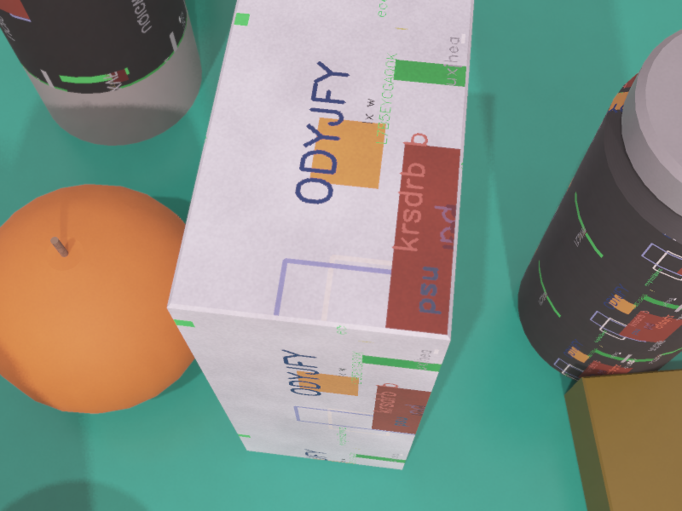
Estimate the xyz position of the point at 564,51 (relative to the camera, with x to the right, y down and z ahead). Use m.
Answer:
(0.109, -0.100, 0.391)

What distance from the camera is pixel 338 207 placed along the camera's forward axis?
0.179 m

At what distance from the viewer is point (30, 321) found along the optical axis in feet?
0.844

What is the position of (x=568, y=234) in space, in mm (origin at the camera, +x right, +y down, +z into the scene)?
(73, -7, 256)

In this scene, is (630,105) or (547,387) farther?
(547,387)

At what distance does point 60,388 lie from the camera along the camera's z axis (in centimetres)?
26.6

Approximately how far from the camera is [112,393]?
0.271 metres

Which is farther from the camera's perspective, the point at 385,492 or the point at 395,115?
the point at 385,492

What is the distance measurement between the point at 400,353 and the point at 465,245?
176mm

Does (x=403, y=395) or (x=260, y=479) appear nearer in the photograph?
(x=403, y=395)

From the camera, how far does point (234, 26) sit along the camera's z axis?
0.659ft

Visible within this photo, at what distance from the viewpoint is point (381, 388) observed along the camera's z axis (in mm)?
207

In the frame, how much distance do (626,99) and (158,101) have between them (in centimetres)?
21.1

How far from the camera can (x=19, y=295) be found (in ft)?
0.849

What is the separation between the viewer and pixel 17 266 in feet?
0.858

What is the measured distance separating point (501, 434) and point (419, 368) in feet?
0.462

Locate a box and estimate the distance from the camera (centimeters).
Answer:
[328,223], 17.8 centimeters
